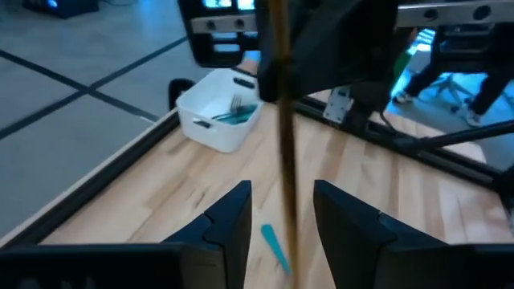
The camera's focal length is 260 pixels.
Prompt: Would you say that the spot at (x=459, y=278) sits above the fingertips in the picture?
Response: No.

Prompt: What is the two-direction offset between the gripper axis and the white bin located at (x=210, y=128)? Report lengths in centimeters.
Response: Go 11.0 cm left and 8.8 cm down.

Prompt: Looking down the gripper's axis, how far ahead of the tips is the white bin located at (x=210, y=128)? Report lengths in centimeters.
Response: Around 41.3 cm forward.

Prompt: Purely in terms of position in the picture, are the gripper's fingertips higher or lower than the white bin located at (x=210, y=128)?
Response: The gripper's fingertips are lower in the picture.

